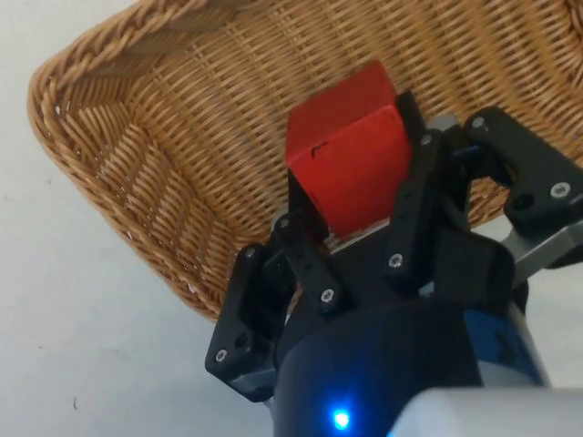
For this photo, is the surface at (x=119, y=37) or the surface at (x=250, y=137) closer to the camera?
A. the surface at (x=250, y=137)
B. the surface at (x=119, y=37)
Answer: B
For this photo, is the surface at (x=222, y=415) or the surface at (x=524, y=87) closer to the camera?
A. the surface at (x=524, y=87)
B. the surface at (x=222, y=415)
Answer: A
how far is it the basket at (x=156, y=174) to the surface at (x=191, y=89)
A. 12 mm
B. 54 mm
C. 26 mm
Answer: B
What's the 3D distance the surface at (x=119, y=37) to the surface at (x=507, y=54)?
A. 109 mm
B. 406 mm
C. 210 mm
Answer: C
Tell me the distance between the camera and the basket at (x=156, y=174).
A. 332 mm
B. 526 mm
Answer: A
